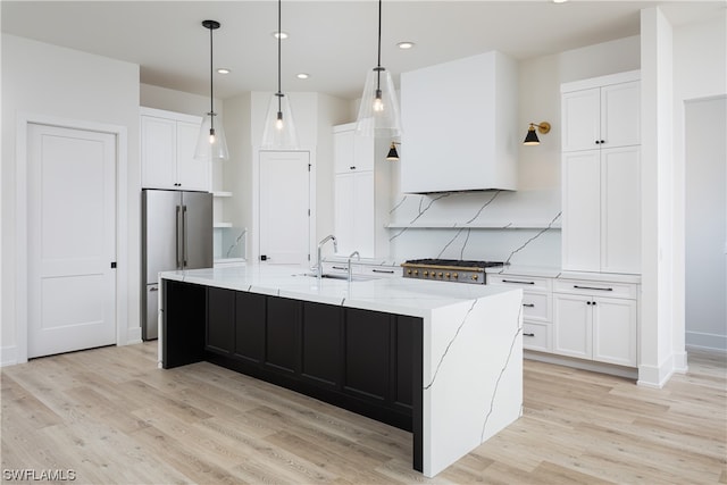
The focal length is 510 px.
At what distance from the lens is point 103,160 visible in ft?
16.9

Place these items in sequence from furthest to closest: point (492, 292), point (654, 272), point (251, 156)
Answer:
point (251, 156), point (654, 272), point (492, 292)

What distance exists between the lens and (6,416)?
10.7ft

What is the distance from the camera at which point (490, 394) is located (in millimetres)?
2975

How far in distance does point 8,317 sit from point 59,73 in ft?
7.55

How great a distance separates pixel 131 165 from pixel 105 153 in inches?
10.7

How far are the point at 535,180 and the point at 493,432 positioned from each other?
2.97 metres

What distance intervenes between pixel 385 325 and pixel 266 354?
1.25 metres

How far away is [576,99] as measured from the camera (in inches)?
179

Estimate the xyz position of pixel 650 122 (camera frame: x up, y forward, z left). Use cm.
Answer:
(95, 402, -226)

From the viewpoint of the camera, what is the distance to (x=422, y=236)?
6051 millimetres

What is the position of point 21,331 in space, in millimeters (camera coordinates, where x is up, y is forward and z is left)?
(-793, 4555, 3064)

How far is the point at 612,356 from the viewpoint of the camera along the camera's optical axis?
4191 mm

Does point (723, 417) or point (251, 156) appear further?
point (251, 156)

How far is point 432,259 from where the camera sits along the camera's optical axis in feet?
18.9

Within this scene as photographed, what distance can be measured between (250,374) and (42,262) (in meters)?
2.33

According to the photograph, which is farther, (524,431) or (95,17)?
(95,17)

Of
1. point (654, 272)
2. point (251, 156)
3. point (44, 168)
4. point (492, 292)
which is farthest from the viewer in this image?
point (251, 156)

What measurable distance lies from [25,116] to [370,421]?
406cm

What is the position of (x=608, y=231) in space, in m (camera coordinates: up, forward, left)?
(0.10, 4.38, -2.10)

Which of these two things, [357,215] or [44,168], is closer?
[44,168]

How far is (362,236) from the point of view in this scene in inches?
249

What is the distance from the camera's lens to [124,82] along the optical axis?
527cm
